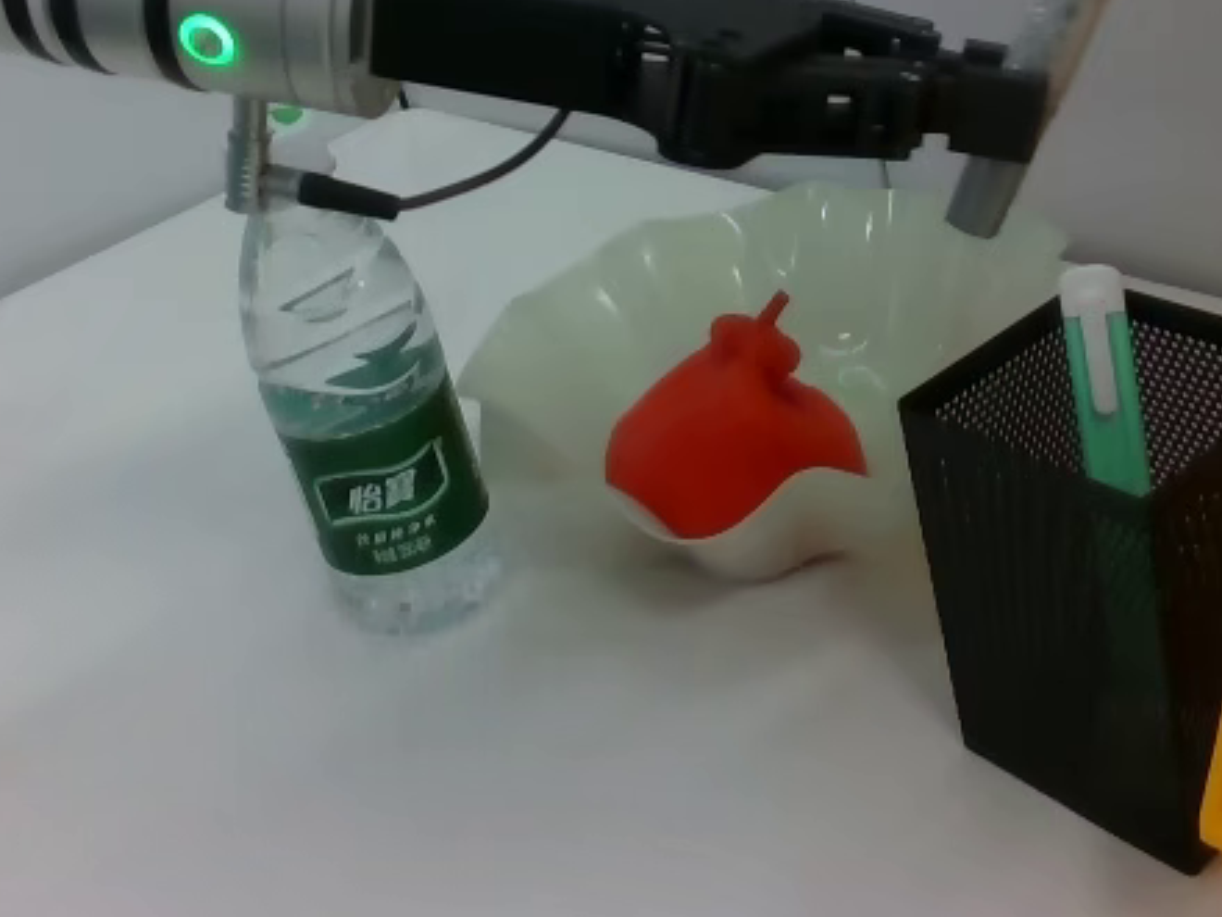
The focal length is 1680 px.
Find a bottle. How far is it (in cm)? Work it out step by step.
Position in the image: (340, 326)
Opposite edges: (281, 436), (447, 381)
Size in the image = sqrt((447 - 281)^2 + (436 - 381)^2) = 175 px
Real size ≈ 5.5 cm
Distance = focal length * real size / size in the image = 1680 * 5.5 / 175 = 52.8 cm
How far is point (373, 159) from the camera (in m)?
0.99
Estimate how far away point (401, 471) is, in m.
0.53
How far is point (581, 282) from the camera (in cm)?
65.1
